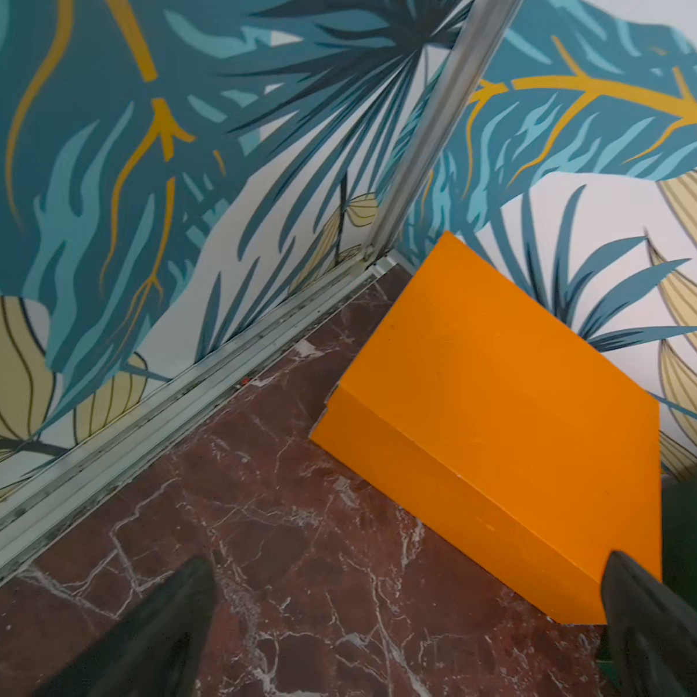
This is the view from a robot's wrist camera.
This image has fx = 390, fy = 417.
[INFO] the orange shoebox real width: 0.334 meters
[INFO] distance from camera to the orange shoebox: 0.357 meters
